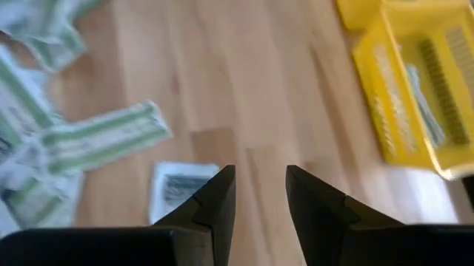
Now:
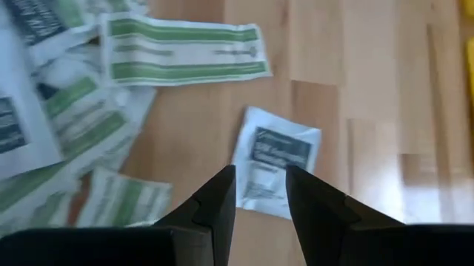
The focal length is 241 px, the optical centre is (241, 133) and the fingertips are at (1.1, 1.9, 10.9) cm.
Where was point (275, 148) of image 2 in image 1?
[183, 188]
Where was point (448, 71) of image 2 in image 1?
[339, 81]
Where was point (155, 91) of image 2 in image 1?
[84, 173]
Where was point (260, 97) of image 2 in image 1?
[165, 153]
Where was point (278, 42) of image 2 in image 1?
[174, 108]
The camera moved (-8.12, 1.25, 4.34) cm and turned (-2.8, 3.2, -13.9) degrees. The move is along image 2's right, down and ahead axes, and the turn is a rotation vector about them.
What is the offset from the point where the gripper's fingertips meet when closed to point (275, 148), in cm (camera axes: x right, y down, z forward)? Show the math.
In image 1: (183, 188)
Lens distortion: small
With the camera's turn undone = (183, 188) rotated by (2.8, -3.2, 13.9) degrees = (159, 159)
Shift in x = 159 - 275 = -116 px
Pixels from centre = 159 - 241 = -82 px
Depth = (focal length * move right - pixels from centre * move ahead) / shift = (241 * (-8.12) - (-82) * 4.34) / (-116) = (-1956.92 - (-355.88)) / (-116) = -1601.04 / (-116) = 13.8 cm
Right of the camera = (x - centre x) * depth / focal length = (275 - 241) * 13.8 / 241 = 1.9 cm
Down from the camera = (y - centre y) * depth / focal length = (148 - 133) * 13.8 / 241 = 0.9 cm
From the fingertips = (right, down, depth) - fingertips = (1.9, 0.9, 13.8) - (1.1, 1.9, 10.9) = (0.8, -1.0, 2.9) cm
Would closing now pinch that exact spot? no
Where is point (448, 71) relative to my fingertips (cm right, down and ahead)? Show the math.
In image 1: (339, 81)
Lens distortion: small
With the camera's turn undone = (339, 81) rotated by (2.8, -3.2, 13.9) degrees = (335, 93)
Shift in x = 335 - 448 = -113 px
Pixels from centre = 335 - 241 = 94 px
Depth = (focal length * move right - pixels from centre * move ahead) / shift = (241 * (-8.12) - 94 * 4.34) / (-113) = (-1956.92 - 407.96) / (-113) = -2364.88 / (-113) = 20.9 cm
Right of the camera: about 18.2 cm
Down from the camera: about -5.5 cm
From the fingertips = (right, down, depth) - fingertips = (18.2, -5.5, 20.9) - (1.1, 1.9, 10.9) = (17.1, -7.4, 10.0) cm
Would closing now pinch that exact spot? no
